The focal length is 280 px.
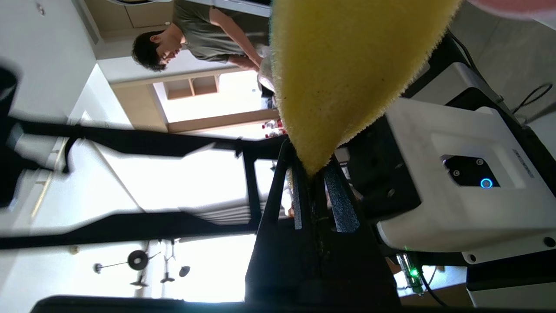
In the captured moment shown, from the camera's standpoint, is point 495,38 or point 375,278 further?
point 495,38

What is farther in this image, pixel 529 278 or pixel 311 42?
pixel 529 278

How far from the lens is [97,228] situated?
6.94 inches

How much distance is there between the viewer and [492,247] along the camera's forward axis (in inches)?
14.92

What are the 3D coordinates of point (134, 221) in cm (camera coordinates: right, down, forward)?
(-9.7, 4.4, 18.7)

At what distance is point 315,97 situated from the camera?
0.090m

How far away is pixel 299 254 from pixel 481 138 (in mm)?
357

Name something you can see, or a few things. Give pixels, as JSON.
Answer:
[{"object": "person", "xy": [196, 34]}]

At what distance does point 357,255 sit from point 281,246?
21 mm

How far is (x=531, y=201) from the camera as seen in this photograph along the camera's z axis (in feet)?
1.008

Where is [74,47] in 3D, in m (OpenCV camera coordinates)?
(-1.801, -0.956, 2.436)

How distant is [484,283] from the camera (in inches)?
15.25

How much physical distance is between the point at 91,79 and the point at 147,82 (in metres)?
0.557

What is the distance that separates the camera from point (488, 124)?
1.178ft

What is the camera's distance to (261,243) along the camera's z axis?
3.18 inches

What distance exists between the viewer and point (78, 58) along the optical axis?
2498 millimetres

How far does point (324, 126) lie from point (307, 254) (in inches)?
1.68

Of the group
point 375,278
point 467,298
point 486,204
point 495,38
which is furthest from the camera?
point 495,38
